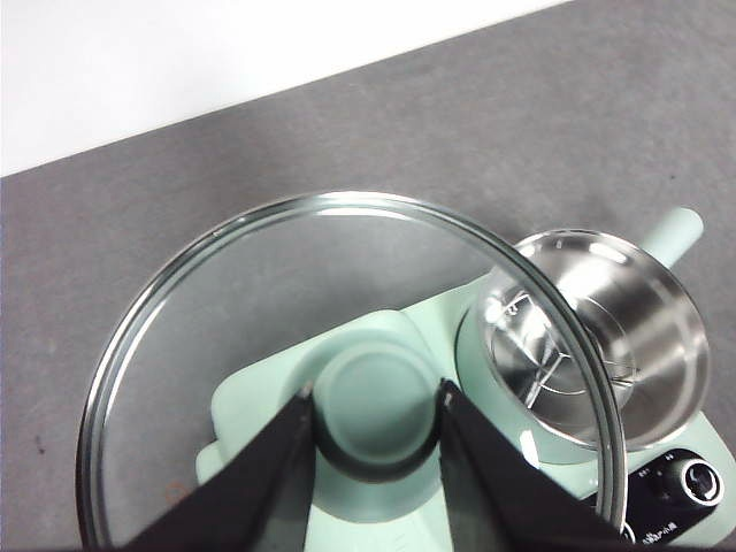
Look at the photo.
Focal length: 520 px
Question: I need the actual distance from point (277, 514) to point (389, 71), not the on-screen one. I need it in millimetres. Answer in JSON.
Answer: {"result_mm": 615}

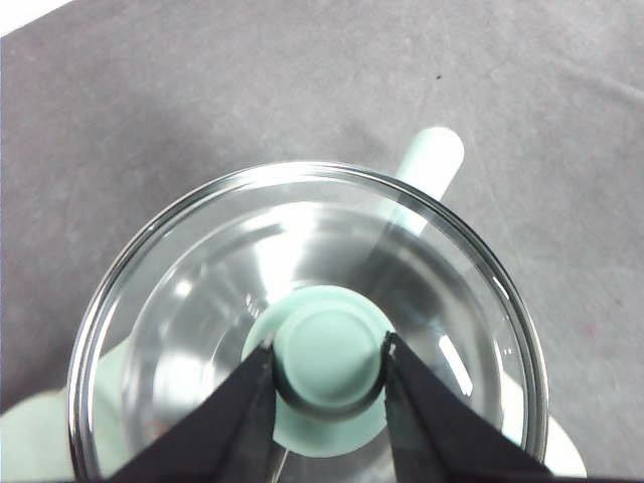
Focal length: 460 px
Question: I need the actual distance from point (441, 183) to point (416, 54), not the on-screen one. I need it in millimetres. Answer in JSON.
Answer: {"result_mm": 230}

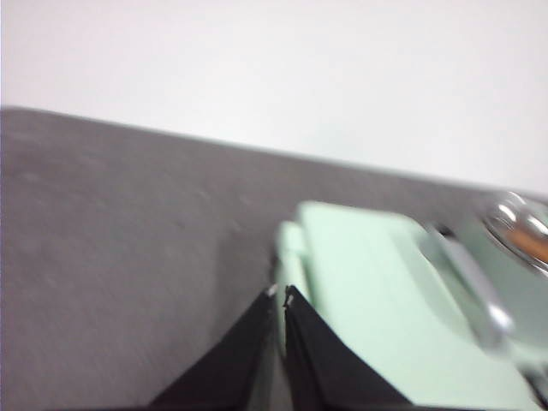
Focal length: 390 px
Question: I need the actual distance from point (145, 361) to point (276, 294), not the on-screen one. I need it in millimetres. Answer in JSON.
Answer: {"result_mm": 139}

